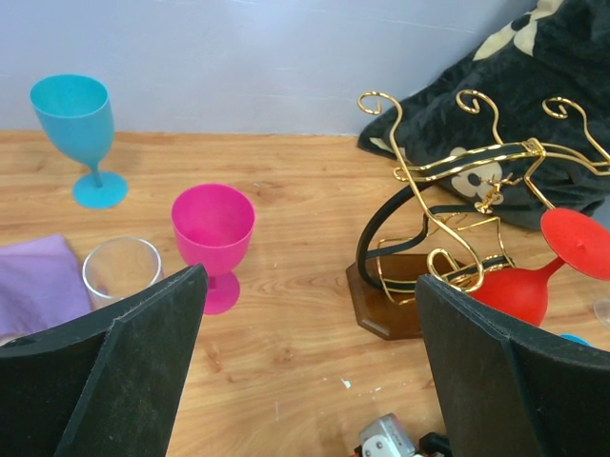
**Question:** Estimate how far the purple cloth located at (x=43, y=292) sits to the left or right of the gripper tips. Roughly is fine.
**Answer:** 31 cm left

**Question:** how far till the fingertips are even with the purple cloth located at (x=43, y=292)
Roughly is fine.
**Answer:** 13 cm

